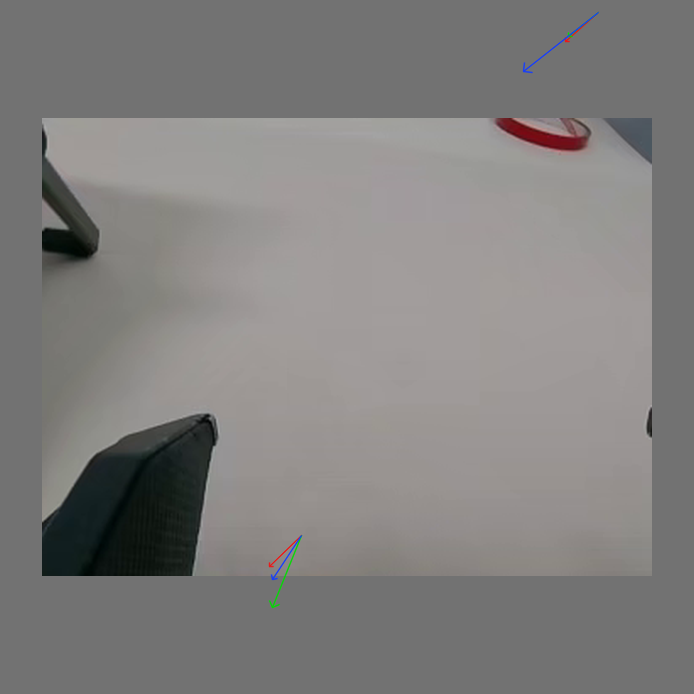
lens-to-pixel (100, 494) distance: 7 centimeters
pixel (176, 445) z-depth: 9 centimeters
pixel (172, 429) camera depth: 9 centimeters
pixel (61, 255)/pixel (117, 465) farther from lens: pixel (61, 255)
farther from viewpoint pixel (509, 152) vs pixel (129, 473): pixel (509, 152)
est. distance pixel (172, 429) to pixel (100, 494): 2 centimeters
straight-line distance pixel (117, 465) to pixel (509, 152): 51 centimeters
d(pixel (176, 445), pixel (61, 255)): 23 centimeters
